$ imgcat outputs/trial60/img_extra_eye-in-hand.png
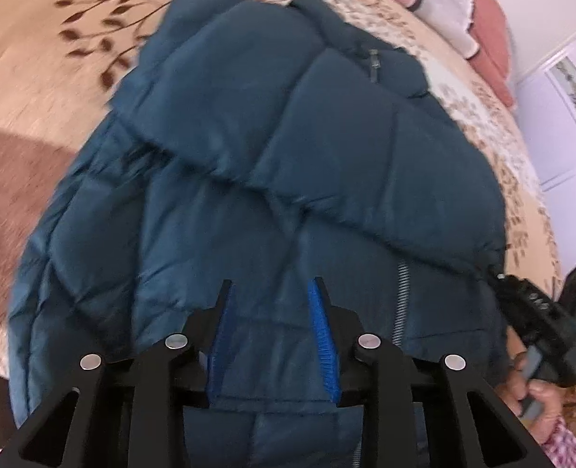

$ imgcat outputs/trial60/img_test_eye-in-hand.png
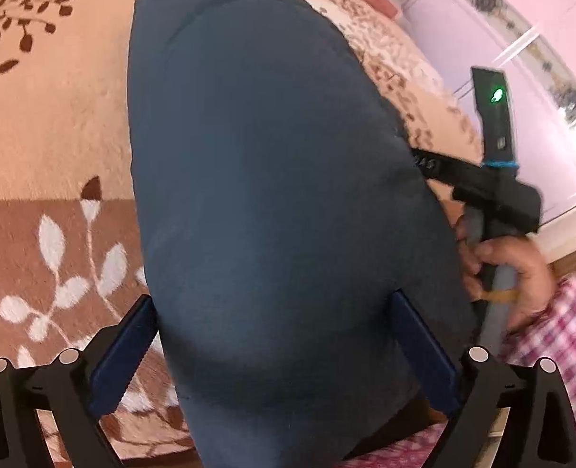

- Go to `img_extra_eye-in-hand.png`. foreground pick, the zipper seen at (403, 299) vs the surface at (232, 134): surface at (232, 134)
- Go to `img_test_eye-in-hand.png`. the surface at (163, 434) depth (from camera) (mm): 137
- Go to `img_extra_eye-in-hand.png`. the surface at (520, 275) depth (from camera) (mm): 438
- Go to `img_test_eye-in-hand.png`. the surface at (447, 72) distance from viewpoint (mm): 1383
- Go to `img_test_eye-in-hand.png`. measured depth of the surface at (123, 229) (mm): 167
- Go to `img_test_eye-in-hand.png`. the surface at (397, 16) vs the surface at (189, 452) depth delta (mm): 791
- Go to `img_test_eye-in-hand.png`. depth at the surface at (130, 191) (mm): 179
